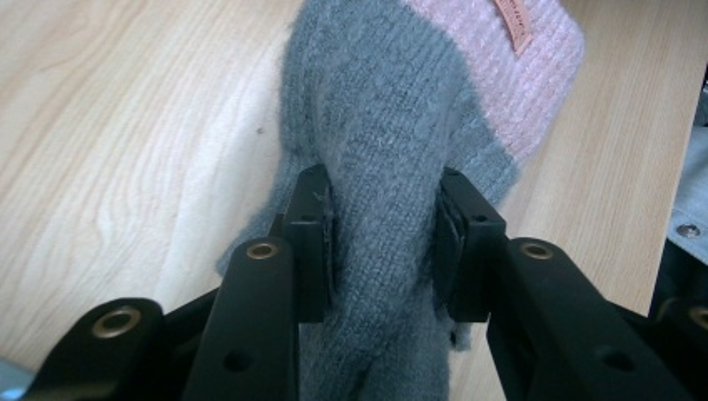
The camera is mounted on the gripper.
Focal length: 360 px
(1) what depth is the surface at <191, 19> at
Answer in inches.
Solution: 8.2 inches
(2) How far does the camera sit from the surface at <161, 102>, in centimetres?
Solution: 19.7 centimetres
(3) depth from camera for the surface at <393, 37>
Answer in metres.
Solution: 0.093 metres
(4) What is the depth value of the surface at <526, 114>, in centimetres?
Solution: 11.7 centimetres
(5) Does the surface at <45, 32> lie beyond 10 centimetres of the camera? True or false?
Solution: true
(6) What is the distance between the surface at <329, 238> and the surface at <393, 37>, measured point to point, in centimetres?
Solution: 5.4 centimetres
